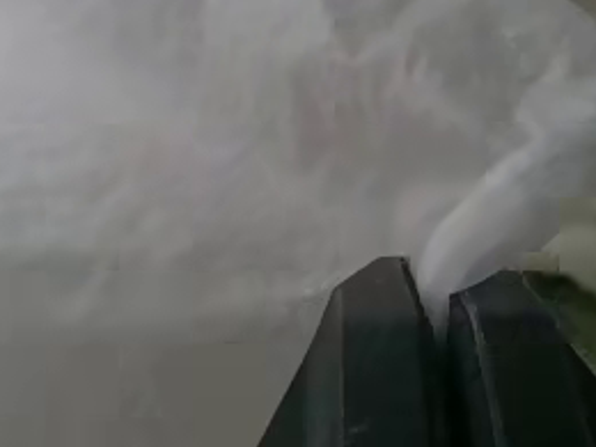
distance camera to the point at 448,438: 69mm
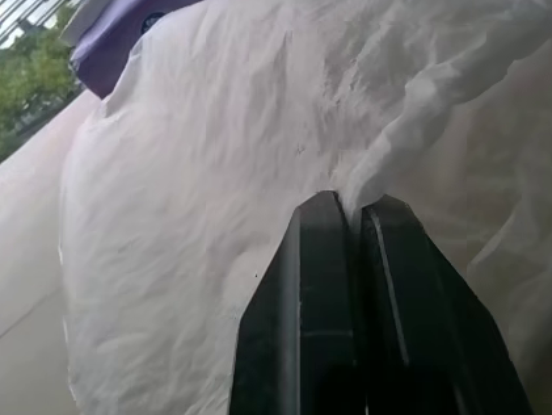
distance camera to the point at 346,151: 108mm
